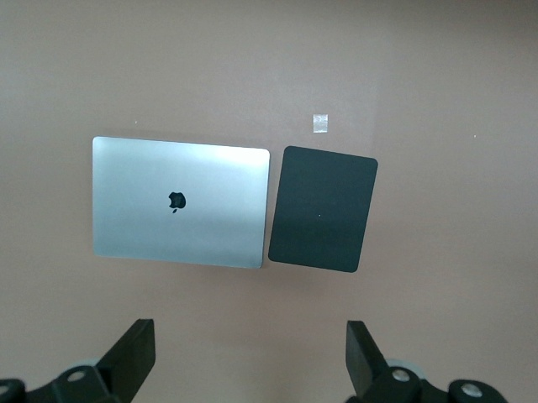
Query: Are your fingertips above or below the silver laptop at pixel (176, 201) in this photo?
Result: below
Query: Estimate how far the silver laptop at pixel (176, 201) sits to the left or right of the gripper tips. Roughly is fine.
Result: 15 cm to the left
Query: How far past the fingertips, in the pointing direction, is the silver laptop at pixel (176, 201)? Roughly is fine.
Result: approximately 40 cm
